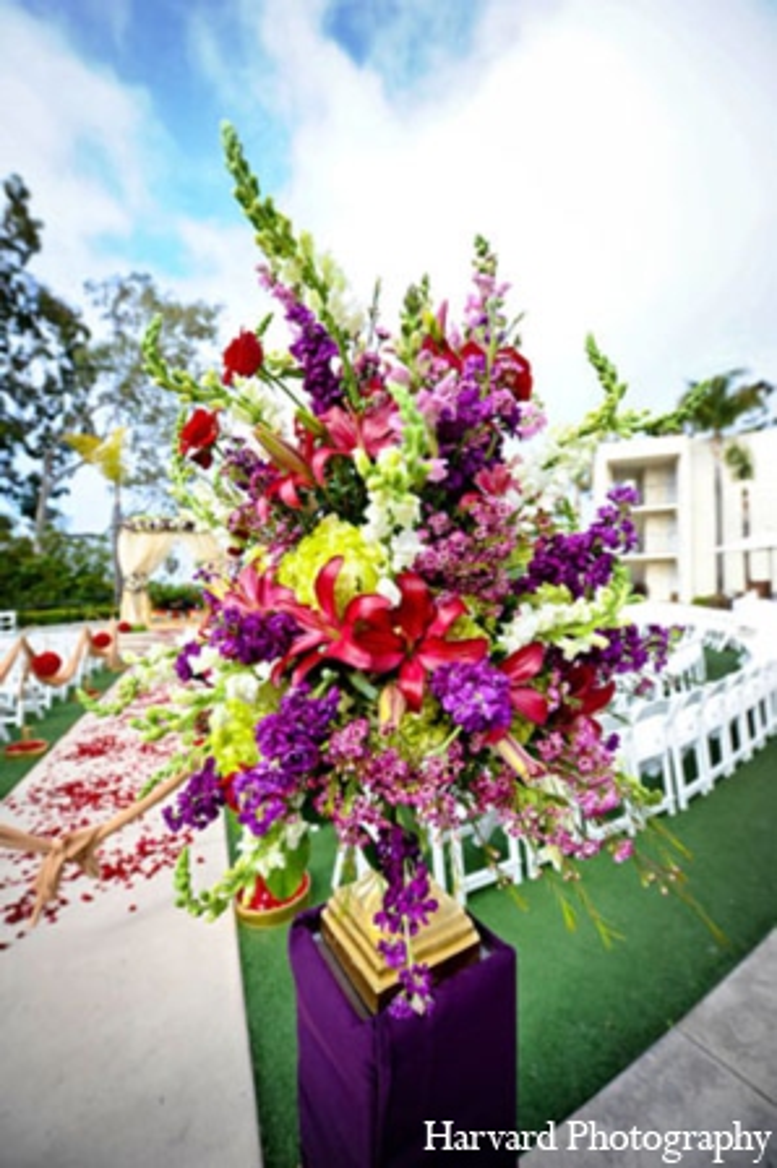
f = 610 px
To pick up the purple stock flower at (285, 757), how wide is it across (millimetres)? A rough figure will do.
71 millimetres

I'm about to grab the purple snapdragon at (405, 916). How wide is it (millimetres)? A rough figure will do.
69 millimetres

How far does the camera sit from the purple stock flower at (285, 757) (millimetres)? A rough figure will do.
657 millimetres

Give an estimate of the overall length of the purple stock flower at (285, 757). Report lengths in millimetres. A rough figure will do.
175 millimetres

Guess how far the purple snapdragon at (405, 916) is from the lens. Report lengths in millimetres. A rough figure will do.
718 millimetres

